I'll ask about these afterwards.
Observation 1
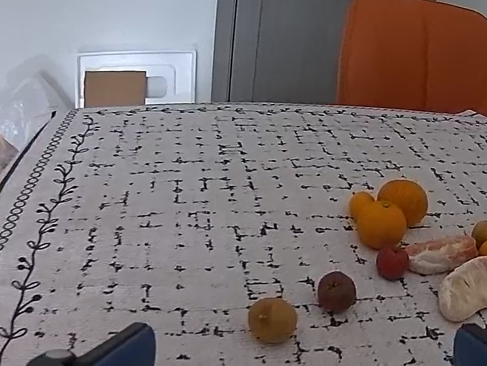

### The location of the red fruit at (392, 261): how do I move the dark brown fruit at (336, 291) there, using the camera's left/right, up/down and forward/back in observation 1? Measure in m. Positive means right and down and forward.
0.042, -0.015, 0.038

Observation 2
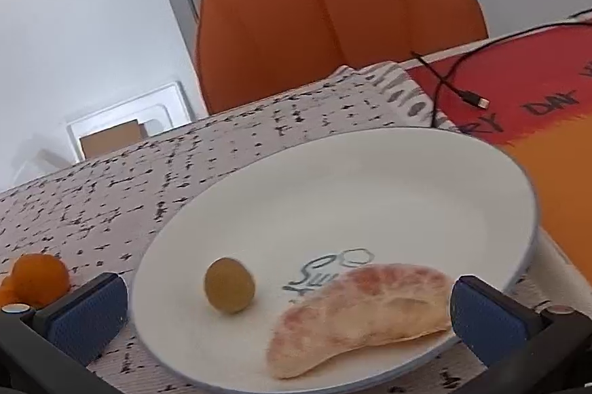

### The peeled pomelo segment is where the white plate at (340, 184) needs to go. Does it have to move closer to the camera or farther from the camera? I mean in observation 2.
closer

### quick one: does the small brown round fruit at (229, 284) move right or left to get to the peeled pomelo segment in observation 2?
right

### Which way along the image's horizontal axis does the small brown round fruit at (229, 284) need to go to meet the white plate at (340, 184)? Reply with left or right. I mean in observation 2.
right

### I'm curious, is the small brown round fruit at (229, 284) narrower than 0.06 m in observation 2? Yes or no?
yes

